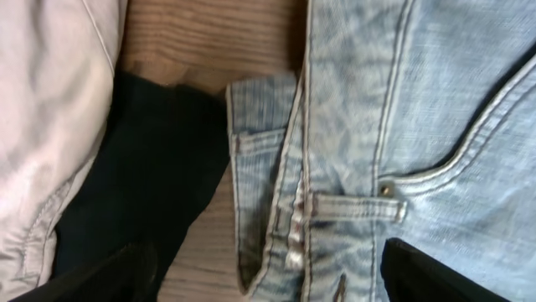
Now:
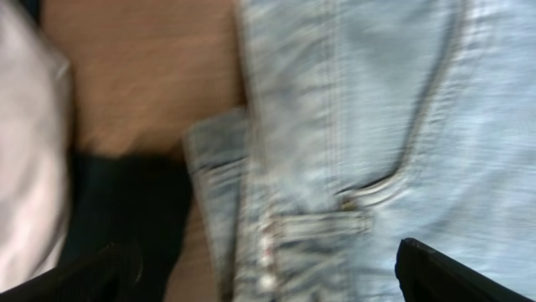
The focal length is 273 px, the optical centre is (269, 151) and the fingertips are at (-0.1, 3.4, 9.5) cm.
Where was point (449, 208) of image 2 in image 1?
[496, 209]
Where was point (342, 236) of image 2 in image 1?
[376, 223]
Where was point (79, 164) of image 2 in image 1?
[125, 84]
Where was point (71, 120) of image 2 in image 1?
[122, 33]
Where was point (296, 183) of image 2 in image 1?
[338, 162]
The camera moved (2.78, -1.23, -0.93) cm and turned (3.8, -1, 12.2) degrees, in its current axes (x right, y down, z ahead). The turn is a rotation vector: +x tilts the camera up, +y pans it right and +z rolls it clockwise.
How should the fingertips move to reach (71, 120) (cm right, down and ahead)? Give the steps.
In image 1: (122, 33)
Lens distortion: small
Corrected for the turn = (122, 33) rotated by (-3.8, 1, -12.2) degrees = (112, 87)
Disparity in x = 112 - 71 = 41 px
Pixels from centre = 112 - 269 = -157 px
Depth = (focal length × move right - pixels from centre × move ahead) / disparity = (273 × 2.78 - (-157) × (-0.93)) / 41 = (758.94 - 146.01) / 41 = 612.93 / 41 = 14.9 cm
Right of the camera ≈ -10.9 cm
Down from the camera ≈ -1.8 cm
From the fingertips = (right, down, depth) - fingertips = (-10.9, -1.8, 14.9) - (-0.1, 3.4, 9.5) = (-10.8, -5.2, 5.4) cm
Between the fingers? no
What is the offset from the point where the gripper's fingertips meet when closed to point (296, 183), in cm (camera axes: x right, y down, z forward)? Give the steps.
In image 1: (338, 162)
Lens distortion: small
Corrected for the turn = (338, 162) rotated by (-3.8, 1, -12.2) degrees = (346, 165)
Disparity in x = 346 - 296 = 50 px
Pixels from centre = 346 - 269 = 77 px
Depth = (focal length × move right - pixels from centre × move ahead) / disparity = (273 × 2.78 - 77 × (-0.93)) / 50 = (758.94 - (-71.61)) / 50 = 830.55 / 50 = 16.6 cm
Right of the camera = (x - centre x) × depth / focal length = (296 - 269) × 16.6 / 273 = 1.6 cm
Down from the camera = (y - centre y) × depth / focal length = (183 - 151) × 16.6 / 273 = 1.9 cm
From the fingertips = (right, down, depth) - fingertips = (1.6, 1.9, 16.6) - (-0.1, 3.4, 9.5) = (1.7, -1.5, 7.1) cm
Between the fingers? no
